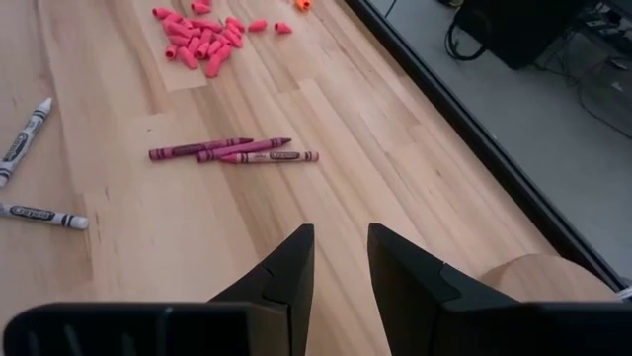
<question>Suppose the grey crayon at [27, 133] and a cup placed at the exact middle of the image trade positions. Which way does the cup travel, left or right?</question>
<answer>left</answer>
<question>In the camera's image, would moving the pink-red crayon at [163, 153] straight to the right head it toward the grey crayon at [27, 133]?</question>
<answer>no</answer>
